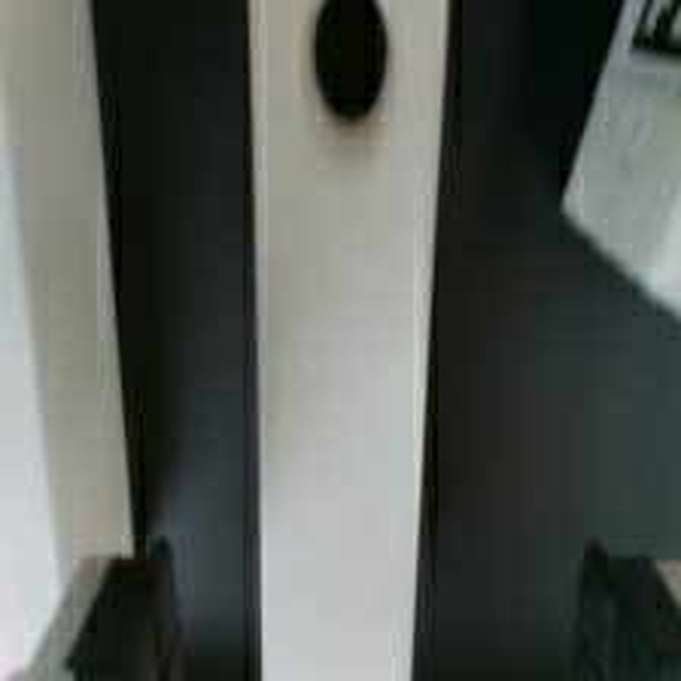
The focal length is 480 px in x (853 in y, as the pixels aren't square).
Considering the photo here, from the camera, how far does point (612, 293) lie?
0.113 meters

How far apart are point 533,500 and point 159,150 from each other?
0.340ft

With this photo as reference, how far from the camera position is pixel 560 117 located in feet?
0.344

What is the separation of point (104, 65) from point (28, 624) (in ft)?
0.221

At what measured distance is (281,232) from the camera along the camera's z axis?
8.1 centimetres

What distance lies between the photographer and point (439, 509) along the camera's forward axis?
126 mm

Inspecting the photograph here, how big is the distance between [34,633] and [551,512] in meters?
0.120

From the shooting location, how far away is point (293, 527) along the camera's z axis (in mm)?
92

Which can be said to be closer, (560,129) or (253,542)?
(560,129)

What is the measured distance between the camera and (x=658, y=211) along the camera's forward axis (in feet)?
0.261

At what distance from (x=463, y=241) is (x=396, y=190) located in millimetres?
37

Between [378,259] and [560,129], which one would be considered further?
[560,129]

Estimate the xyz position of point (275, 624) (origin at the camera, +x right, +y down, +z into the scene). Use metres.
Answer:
(-0.014, 0.033, 0.096)

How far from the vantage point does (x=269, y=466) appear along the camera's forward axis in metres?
0.089

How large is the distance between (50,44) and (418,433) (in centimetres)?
8.0

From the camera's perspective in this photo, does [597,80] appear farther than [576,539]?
No

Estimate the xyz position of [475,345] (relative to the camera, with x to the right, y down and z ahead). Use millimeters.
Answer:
(32, 1, 116)

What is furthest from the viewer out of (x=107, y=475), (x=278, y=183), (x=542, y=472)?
(x=542, y=472)

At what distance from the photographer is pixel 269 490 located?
0.090 m

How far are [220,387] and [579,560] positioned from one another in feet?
0.319

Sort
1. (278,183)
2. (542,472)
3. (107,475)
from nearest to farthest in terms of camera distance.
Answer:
1. (278,183)
2. (107,475)
3. (542,472)

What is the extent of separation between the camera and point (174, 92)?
10.6 cm

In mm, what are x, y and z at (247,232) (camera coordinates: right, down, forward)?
(-23, -13, 112)
